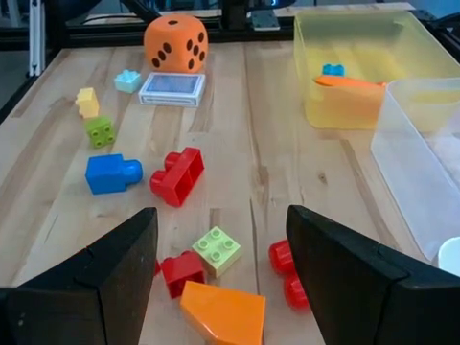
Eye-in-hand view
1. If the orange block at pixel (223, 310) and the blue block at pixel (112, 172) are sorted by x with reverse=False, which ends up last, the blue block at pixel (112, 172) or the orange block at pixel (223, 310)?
the orange block
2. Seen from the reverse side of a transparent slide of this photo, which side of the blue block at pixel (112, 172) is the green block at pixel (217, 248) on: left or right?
left
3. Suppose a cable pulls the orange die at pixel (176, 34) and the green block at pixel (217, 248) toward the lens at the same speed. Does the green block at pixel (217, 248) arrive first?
yes
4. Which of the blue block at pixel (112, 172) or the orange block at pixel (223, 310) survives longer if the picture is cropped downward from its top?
the orange block
